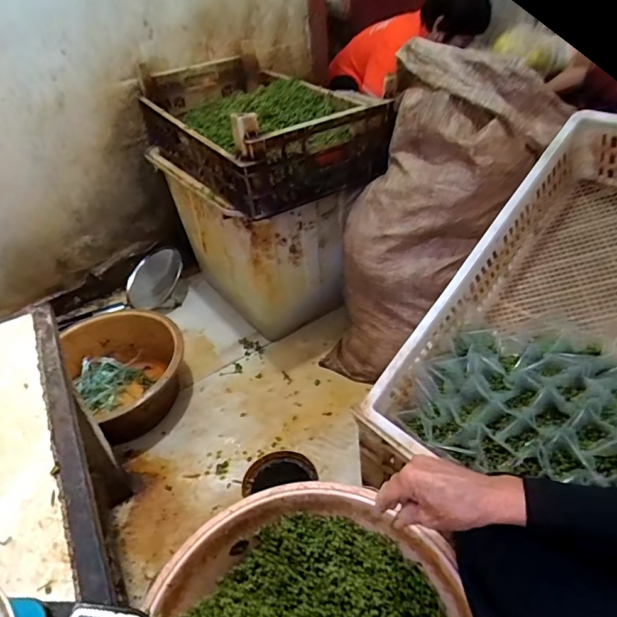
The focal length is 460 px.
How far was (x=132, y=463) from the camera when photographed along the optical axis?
104.3 cm

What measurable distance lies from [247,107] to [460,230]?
1.803ft

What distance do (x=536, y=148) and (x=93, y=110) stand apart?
1.09 metres

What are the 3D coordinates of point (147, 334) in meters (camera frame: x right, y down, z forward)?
(-0.428, 0.069, 1.234)

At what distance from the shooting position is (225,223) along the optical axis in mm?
1060

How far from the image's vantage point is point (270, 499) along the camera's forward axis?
1.957 feet

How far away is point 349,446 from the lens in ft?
3.35

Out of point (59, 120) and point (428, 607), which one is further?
point (59, 120)

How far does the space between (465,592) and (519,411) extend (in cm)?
26.3

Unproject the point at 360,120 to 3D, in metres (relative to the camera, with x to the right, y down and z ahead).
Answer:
(0.106, -0.379, 0.936)

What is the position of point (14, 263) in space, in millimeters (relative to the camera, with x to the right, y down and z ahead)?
(-822, -126, 1301)

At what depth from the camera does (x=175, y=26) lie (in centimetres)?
121.8

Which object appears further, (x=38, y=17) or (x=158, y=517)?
(x=38, y=17)

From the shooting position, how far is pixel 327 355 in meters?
1.21

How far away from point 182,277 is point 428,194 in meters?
0.98

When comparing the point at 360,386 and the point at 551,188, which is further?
the point at 360,386

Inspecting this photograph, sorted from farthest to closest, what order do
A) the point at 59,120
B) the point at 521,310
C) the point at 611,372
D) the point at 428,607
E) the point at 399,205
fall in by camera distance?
the point at 59,120 > the point at 399,205 > the point at 521,310 > the point at 611,372 > the point at 428,607

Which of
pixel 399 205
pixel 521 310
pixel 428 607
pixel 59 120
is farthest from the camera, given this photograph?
pixel 59 120

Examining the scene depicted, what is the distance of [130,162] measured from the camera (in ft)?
4.55

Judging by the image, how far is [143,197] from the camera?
1.42 metres

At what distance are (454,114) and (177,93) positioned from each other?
0.82 meters

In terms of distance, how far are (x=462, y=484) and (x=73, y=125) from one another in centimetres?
128.1

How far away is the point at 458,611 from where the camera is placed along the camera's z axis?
50.8 centimetres
